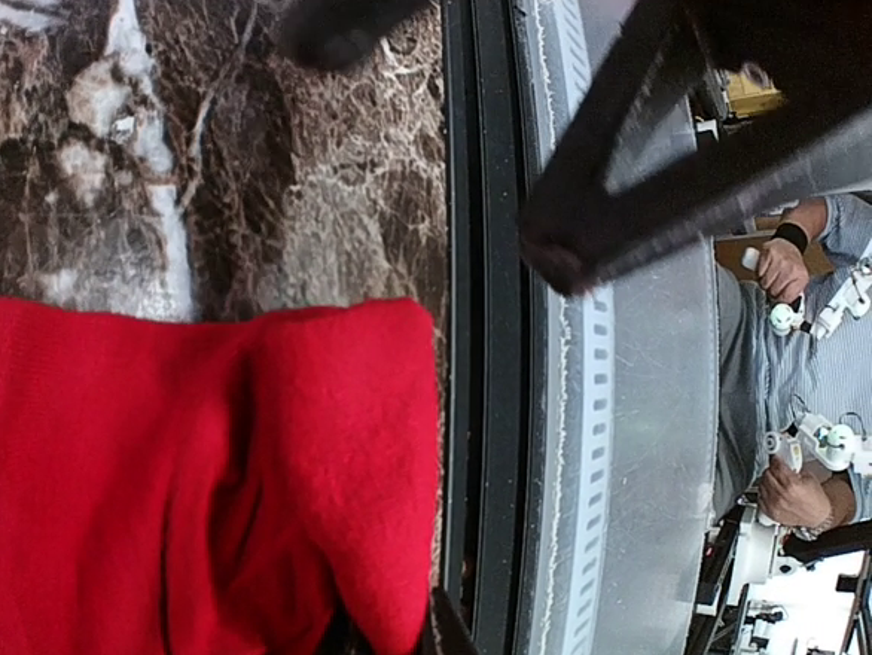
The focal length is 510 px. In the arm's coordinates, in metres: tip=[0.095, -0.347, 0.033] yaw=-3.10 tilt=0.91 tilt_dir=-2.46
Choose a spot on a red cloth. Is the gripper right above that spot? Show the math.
Red cloth: at (155, 500)
Going straight down, the gripper lands at: (324, 576)
Offset right in the picture ≈ -0.040 m
Offset up in the picture ≈ 0.026 m
Picture right, in the arm's axes = (cos(yaw), sin(yaw)) = (cos(-3.10), sin(-3.10)) = (-0.999, -0.042)
Picture up, in the arm's axes = (-sin(yaw), cos(yaw)) = (0.042, -0.999)
Move = offset right * picture right + offset up * picture up = -0.040 * (-0.999, -0.042) + 0.026 * (0.042, -0.999) = (0.041, -0.024) m
Goal = tip + move = (0.095, -0.347) + (0.041, -0.024) = (0.136, -0.371) m
Distance to move = sqrt(0.041^2 + (-0.024)^2) = 0.048 m
Lined up (within 0.02 m)? 0.048 >= 0.02, so no
